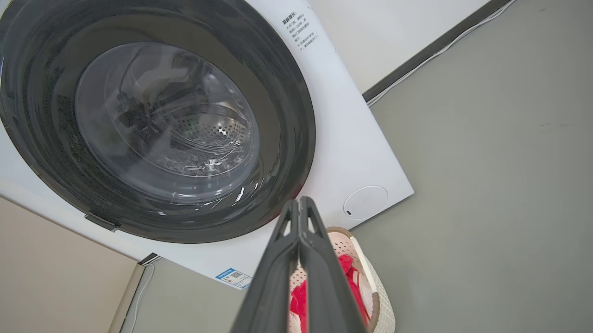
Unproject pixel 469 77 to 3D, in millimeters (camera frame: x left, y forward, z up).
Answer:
(-500, 644, 252)

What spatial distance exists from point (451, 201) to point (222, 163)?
0.498m

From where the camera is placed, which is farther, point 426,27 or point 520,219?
point 426,27

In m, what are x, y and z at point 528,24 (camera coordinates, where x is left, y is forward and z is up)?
(-0.667, 0.614, 0.405)

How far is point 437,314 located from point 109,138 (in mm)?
664

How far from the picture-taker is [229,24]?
0.948 ft

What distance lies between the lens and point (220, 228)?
49.9 cm

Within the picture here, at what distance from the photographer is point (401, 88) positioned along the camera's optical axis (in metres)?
0.808

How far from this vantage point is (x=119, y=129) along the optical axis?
0.407 metres

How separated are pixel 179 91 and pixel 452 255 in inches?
22.99

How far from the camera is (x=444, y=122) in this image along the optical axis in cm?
61.5

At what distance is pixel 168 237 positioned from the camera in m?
0.498

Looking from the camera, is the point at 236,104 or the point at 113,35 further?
the point at 236,104

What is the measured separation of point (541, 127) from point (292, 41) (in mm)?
542

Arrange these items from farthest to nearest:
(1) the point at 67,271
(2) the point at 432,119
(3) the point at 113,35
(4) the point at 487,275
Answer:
(1) the point at 67,271
(2) the point at 432,119
(4) the point at 487,275
(3) the point at 113,35

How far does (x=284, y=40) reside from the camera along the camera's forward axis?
32.9 cm

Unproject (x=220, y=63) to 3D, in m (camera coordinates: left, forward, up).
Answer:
(0.105, 0.319, 0.142)

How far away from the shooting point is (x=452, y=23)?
738 millimetres

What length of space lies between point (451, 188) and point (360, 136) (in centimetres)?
25.7

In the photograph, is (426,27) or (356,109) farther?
(426,27)

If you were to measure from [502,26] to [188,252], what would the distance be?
111.9 centimetres

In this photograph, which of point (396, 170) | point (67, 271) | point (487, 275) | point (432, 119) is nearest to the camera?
point (487, 275)

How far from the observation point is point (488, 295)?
36.3cm
